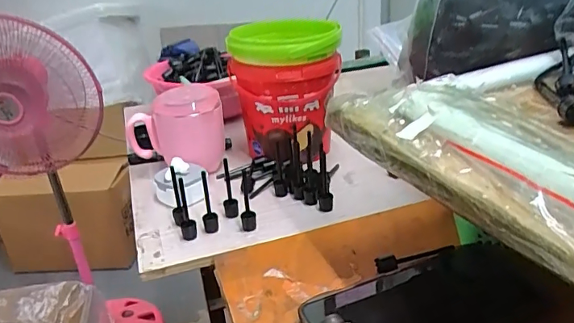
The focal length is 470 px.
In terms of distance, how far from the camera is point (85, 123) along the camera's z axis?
1.044 meters

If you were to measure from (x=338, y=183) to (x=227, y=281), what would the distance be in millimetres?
186

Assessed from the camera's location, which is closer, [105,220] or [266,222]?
[266,222]

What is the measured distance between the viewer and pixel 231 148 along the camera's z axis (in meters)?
0.618

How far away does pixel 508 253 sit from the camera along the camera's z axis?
389mm

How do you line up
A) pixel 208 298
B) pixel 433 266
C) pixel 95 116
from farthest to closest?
1. pixel 208 298
2. pixel 95 116
3. pixel 433 266

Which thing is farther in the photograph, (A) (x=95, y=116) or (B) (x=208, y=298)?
(B) (x=208, y=298)

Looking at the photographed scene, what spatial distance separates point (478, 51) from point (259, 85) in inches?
8.88

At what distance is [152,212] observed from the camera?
507 millimetres

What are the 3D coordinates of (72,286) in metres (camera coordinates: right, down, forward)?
(-0.362, 0.211, 0.794)

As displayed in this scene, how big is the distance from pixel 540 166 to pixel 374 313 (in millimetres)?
250

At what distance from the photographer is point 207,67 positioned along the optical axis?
2.282ft

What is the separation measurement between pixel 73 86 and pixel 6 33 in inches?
6.22

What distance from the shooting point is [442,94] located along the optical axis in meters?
0.314

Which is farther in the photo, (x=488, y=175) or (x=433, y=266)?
(x=433, y=266)

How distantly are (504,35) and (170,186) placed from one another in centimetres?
35.6

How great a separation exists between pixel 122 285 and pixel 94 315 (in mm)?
855

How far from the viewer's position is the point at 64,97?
1035 millimetres

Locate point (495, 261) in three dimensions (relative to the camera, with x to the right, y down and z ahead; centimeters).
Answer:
(17.5, 8.4, 39.4)

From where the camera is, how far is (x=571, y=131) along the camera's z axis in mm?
282

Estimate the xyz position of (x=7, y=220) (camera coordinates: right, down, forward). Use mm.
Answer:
(-873, 185, 1467)

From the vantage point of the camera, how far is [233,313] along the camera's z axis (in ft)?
1.164

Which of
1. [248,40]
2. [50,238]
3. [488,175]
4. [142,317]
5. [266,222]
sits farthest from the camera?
[50,238]
